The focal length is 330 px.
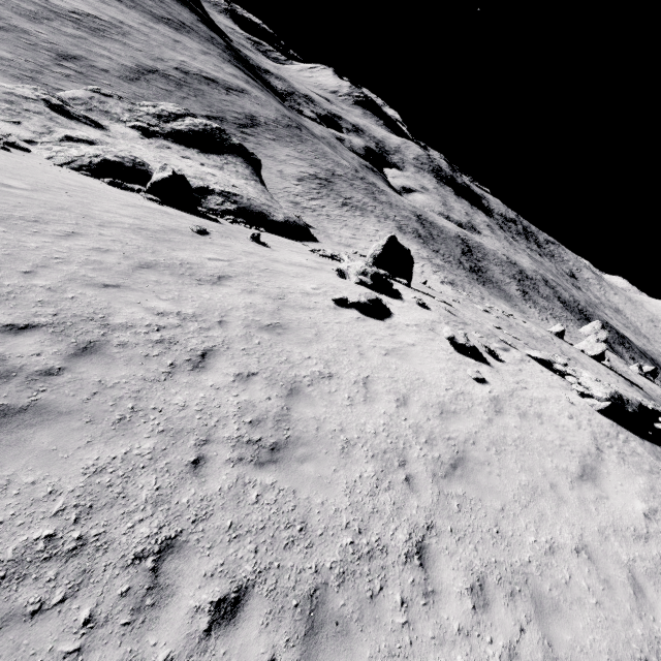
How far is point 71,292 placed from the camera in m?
7.27

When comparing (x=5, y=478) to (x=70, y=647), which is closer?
(x=70, y=647)

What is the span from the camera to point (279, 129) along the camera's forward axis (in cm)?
7388

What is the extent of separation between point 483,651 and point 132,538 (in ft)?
17.5

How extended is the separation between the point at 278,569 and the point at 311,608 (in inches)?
25.7

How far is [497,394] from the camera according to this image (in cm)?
1048

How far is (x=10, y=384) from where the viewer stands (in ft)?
16.7

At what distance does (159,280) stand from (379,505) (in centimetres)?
801

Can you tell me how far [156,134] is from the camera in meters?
32.8

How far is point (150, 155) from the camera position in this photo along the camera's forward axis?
2694cm

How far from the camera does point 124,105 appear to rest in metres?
33.9

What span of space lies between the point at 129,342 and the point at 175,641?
5.09 m

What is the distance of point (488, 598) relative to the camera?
5555mm

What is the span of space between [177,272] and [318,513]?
8.03 m

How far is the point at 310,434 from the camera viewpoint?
6895mm

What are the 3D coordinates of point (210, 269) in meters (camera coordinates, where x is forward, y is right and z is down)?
(11.23, -4.09, -2.09)

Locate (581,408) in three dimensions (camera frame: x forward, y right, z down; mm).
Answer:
(11391, 8668, 2687)

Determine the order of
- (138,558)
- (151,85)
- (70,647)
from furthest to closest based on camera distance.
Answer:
(151,85) → (138,558) → (70,647)

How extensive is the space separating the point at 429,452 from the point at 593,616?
3.78m

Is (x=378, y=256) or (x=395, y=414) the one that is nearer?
(x=395, y=414)

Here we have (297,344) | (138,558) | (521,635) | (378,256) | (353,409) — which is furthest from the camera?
(378,256)

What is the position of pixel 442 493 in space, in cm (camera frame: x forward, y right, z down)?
(689, 234, 339)
